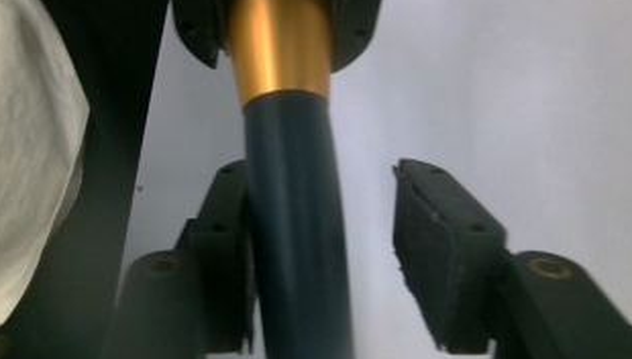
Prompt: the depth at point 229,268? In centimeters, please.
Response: approximately 6.9 cm

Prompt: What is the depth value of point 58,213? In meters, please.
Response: approximately 0.245 m

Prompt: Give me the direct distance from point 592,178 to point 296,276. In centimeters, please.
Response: approximately 14.9 cm

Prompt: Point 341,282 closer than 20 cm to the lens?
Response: yes

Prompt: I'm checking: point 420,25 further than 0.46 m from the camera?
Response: no

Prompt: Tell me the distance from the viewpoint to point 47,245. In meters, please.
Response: approximately 0.249 m

